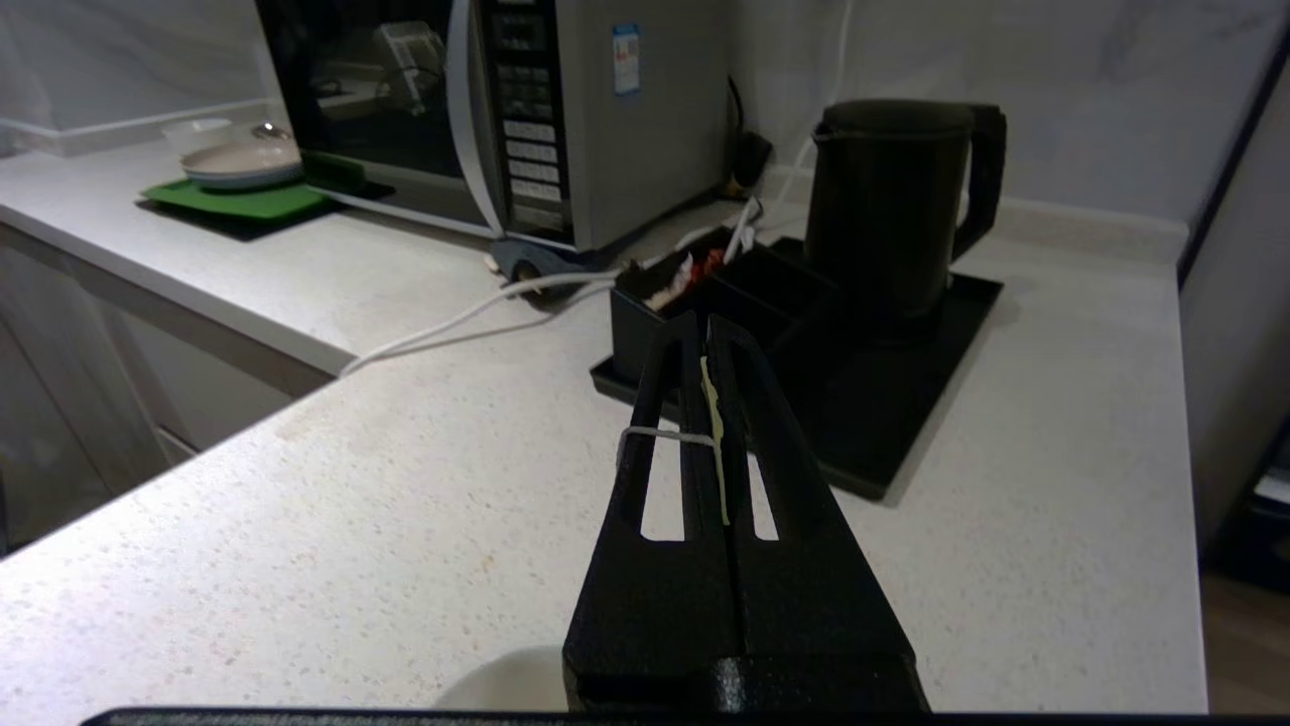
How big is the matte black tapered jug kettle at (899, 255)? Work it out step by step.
Real size ~ 19.6 cm
Opposite edges: (893, 340), (912, 101)
Size in pixels = sqrt((912 - 893)**2 + (340 - 101)**2) = 240 px
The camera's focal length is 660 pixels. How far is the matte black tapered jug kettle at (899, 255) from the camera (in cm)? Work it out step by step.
Distance from the camera = focal length * real size / size in pixels = 660 * 19.6 / 240 = 53.9 cm
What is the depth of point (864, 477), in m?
0.418
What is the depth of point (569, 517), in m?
0.411
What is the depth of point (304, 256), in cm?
79.1
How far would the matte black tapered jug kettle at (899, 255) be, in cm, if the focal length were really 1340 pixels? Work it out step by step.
Distance from the camera = focal length * real size / size in pixels = 1340 * 19.6 / 240 = 109.4 cm
